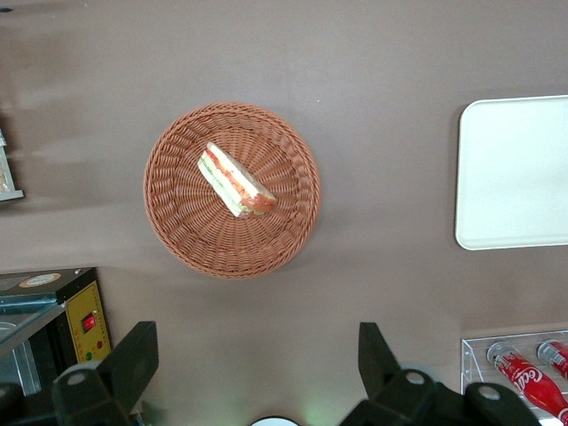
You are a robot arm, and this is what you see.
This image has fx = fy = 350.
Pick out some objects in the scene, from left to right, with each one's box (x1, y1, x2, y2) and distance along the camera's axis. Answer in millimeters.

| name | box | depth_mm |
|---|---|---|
| black yellow toaster oven | [0, 268, 112, 395] | 532 |
| clear plastic bin | [0, 322, 41, 396] | 532 |
| wicker basket | [144, 102, 320, 279] | 619 |
| sandwich | [198, 142, 277, 217] | 498 |
| white tray | [455, 96, 568, 250] | 617 |
| clear plastic bin | [461, 330, 568, 426] | 689 |
| red soda bottle | [487, 342, 568, 426] | 557 |

